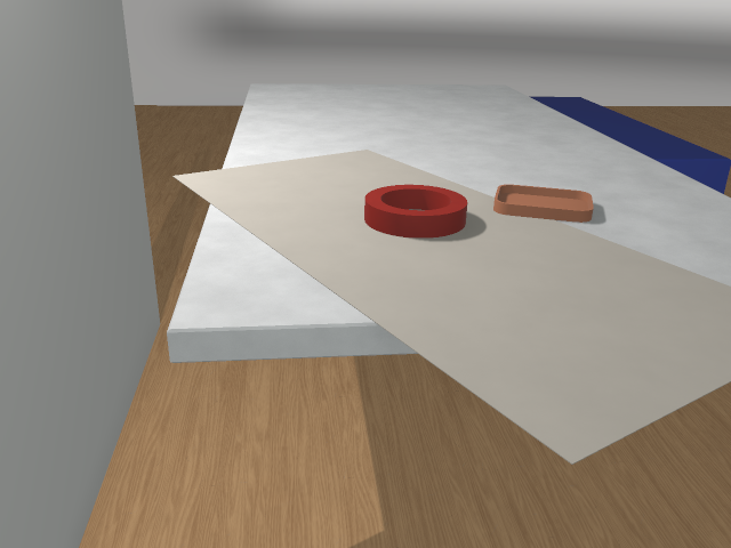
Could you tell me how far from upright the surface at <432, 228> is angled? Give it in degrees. approximately 0°
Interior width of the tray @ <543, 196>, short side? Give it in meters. approximately 0.075 m
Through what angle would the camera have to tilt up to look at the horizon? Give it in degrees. approximately 24°
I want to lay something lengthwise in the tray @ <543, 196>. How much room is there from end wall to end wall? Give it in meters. approximately 0.102 m
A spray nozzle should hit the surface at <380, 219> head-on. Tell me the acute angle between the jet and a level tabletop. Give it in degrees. approximately 0°
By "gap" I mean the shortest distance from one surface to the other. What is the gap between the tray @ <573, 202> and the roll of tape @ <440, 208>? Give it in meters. approximately 0.045 m
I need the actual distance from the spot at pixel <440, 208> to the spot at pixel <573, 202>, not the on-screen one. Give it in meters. approximately 0.167 m
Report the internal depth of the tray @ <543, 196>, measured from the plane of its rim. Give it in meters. approximately 0.010 m
